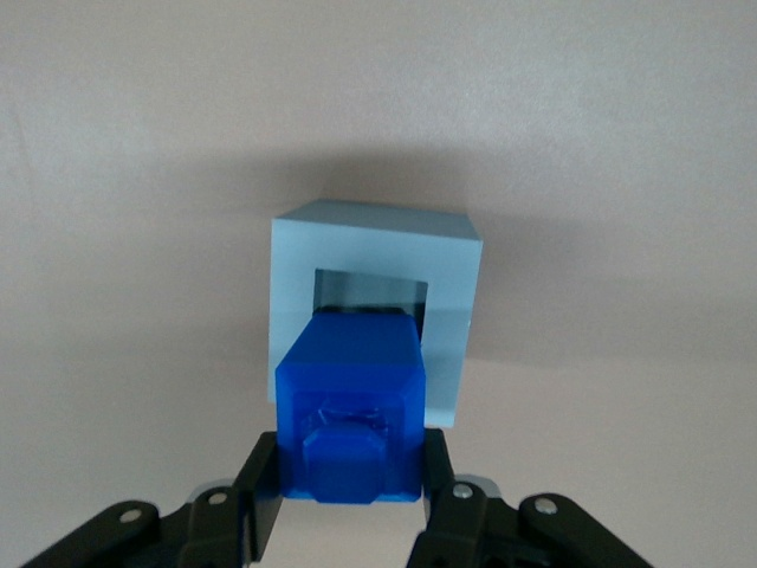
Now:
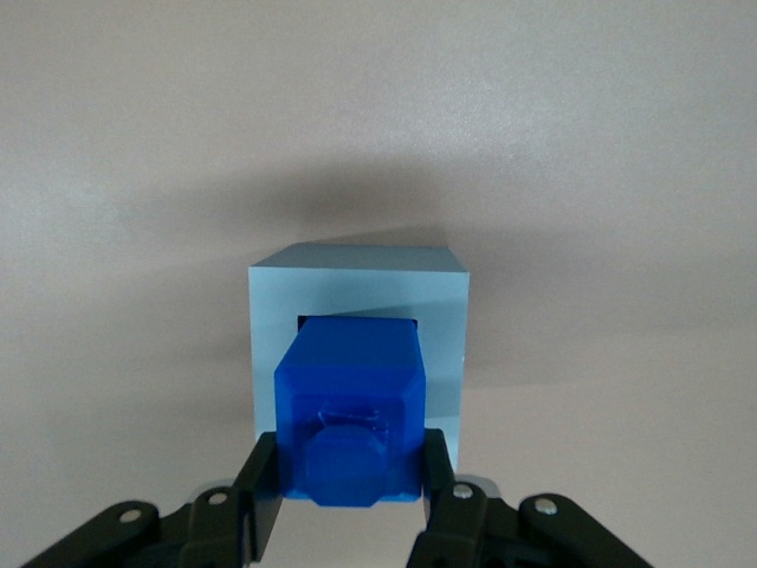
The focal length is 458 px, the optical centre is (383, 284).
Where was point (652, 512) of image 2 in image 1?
[623, 483]
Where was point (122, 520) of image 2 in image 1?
on the gripper
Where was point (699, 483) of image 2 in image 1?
[674, 461]
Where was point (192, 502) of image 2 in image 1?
on the gripper
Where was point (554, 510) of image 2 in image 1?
on the gripper
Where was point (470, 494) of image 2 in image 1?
on the gripper
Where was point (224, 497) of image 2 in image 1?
on the gripper
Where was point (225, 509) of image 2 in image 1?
on the gripper
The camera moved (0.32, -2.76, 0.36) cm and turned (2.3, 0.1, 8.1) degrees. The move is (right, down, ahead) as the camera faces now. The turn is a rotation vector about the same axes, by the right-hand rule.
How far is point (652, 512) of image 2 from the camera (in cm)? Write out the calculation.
Match in image 1: (623, 483)
Lens distortion: small
Corrected for the turn = (623, 483) rotated by (-2.3, -0.1, -8.1) degrees = (653, 468)
Disparity in y = 468 - 512 = -44 px
Pixels from centre = 468 - 284 = 184 px
Depth = (focal length · move down - pixels from centre · move ahead) / disparity = (458 · (-2.76) - 184 · 0.36) / (-44) = (-1264.08 - 66.24) / (-44) = -1330.32 / (-44) = 30.2 cm
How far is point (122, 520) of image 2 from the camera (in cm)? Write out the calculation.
Match in image 1: it moves with the camera, so can't triangulate
Depth ≈ 9.9 cm
